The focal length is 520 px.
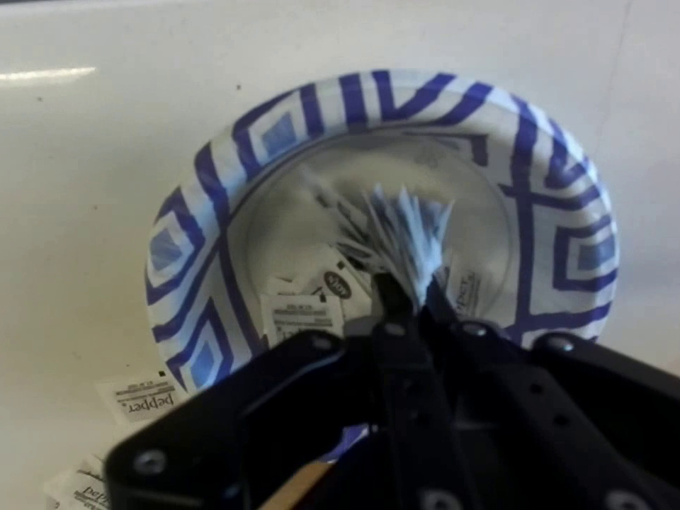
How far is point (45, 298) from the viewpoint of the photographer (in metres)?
0.20

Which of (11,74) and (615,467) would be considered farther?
(11,74)

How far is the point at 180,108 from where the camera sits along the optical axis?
0.17m

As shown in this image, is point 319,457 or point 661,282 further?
point 661,282

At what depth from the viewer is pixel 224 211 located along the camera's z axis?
14.1 centimetres

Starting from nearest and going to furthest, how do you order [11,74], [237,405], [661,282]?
[237,405], [11,74], [661,282]

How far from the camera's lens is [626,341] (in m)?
0.23

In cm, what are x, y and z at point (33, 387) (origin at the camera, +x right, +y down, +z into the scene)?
(-13.6, 5.9, 22.3)

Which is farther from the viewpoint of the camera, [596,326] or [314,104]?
[596,326]

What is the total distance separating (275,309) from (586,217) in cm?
10.2

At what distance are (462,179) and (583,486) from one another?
11.0 centimetres

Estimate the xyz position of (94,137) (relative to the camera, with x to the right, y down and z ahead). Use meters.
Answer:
(-0.081, -0.039, 0.167)

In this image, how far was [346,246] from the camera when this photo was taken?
0.17 m

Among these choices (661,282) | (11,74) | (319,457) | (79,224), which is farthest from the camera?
(661,282)

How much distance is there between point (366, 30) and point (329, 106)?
4.7 centimetres

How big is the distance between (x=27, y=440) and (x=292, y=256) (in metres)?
0.17

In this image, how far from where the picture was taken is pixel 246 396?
0.10 m

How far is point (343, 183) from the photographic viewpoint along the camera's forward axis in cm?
16.6

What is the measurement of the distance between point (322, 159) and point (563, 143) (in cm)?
6.7

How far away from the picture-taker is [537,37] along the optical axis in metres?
0.16

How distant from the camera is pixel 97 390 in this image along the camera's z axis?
0.740ft

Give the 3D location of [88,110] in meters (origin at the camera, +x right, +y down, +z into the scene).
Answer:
(-0.081, -0.047, 0.163)

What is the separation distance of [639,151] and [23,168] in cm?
21.0
